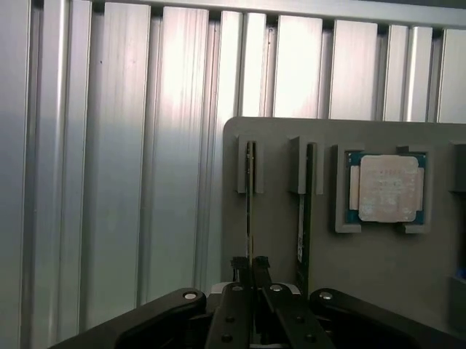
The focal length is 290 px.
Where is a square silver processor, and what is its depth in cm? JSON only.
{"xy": [389, 177], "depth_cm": 18.2}
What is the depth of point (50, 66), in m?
0.194
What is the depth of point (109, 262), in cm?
19.9
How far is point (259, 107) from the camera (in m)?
0.199
